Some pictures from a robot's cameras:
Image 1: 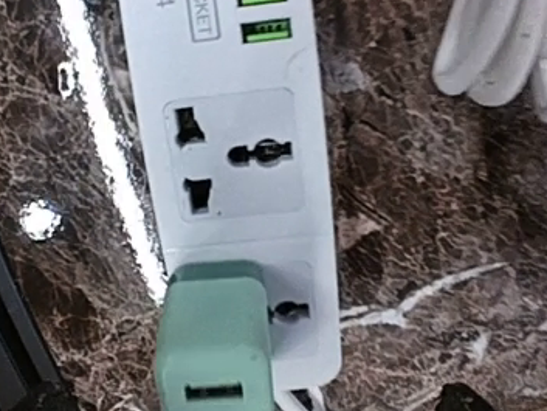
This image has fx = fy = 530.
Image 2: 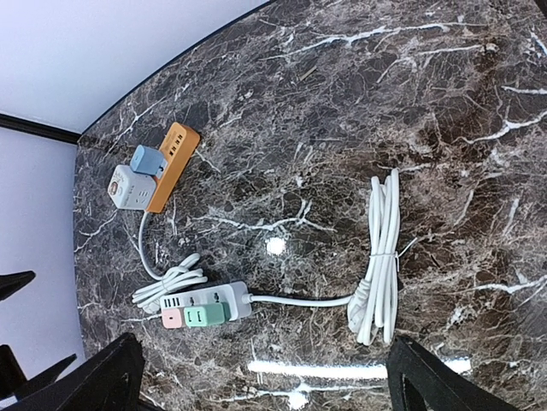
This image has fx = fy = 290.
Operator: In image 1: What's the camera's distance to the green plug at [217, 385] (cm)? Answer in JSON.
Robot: {"answer_cm": 11.1}
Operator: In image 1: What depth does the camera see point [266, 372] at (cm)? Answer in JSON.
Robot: {"answer_cm": 11.2}
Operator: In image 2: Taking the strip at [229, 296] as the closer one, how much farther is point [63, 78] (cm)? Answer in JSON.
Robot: {"answer_cm": 17.5}
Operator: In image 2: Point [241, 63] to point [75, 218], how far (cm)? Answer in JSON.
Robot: {"answer_cm": 63.7}
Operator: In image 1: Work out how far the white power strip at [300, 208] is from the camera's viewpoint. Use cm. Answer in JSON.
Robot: {"answer_cm": 14.5}
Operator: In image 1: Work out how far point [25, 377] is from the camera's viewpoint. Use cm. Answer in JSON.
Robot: {"answer_cm": 20.1}
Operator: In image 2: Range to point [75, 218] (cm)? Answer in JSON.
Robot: {"answer_cm": 72.0}
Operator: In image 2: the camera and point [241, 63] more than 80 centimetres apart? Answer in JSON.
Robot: {"answer": false}
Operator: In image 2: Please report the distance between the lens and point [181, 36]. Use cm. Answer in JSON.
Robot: {"answer_cm": 50.4}
